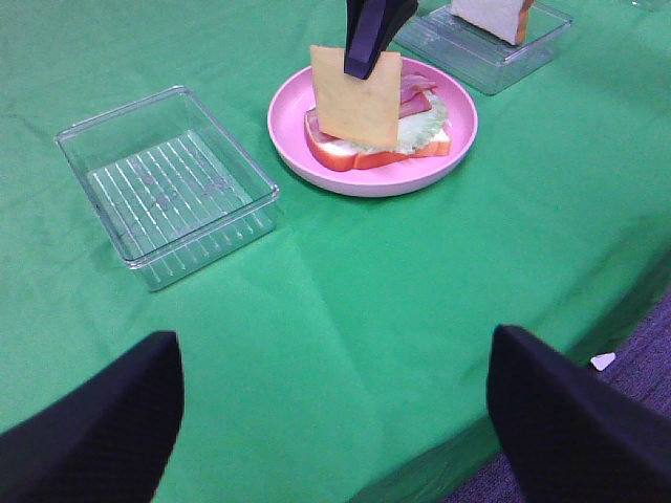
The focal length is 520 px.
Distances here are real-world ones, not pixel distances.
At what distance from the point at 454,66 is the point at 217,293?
387 mm

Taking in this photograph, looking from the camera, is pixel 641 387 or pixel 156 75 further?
pixel 641 387

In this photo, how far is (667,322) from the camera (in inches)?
48.42

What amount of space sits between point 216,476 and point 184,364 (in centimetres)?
8.5

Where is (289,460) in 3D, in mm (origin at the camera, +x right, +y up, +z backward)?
(-28, -152, -340)

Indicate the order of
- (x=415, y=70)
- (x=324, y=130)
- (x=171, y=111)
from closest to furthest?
(x=324, y=130), (x=171, y=111), (x=415, y=70)

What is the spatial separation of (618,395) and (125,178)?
1.642 ft

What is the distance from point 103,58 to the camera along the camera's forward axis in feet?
2.15

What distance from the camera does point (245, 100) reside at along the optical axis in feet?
1.95

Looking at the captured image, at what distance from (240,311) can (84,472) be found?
1.117 ft

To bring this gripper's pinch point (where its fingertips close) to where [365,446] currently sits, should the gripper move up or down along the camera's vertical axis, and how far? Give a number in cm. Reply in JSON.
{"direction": "down", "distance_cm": 11.3}

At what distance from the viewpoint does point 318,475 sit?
0.33 metres

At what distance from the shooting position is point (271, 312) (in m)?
0.41

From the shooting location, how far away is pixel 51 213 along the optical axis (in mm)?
485

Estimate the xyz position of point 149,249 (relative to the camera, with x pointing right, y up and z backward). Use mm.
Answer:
(-161, -19, -454)

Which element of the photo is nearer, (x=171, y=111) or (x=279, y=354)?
(x=279, y=354)

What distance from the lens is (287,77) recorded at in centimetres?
62.3

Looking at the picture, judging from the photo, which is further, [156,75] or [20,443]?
[156,75]

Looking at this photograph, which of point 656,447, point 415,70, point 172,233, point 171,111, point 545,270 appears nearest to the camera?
point 656,447

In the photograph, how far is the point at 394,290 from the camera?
422 millimetres

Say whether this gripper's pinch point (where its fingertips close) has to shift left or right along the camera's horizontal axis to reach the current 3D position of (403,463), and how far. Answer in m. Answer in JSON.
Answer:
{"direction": "right", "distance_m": 0.046}

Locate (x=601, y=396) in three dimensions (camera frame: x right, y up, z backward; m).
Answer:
(0.044, -0.028, -0.086)

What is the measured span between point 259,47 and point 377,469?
524mm

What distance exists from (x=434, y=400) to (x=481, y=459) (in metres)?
0.07

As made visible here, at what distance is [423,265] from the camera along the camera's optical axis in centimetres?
43.8

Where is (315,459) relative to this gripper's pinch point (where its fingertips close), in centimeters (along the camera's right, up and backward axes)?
(-1.2, -11.9, -22.0)

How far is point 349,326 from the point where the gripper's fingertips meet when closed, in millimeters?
285
